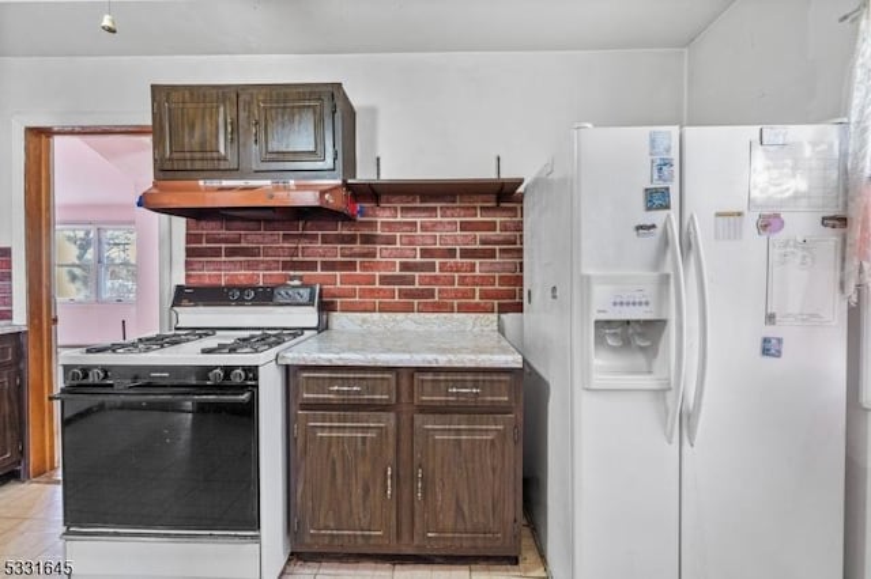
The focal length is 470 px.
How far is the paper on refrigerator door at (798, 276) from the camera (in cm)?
146.4
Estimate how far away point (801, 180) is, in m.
1.457
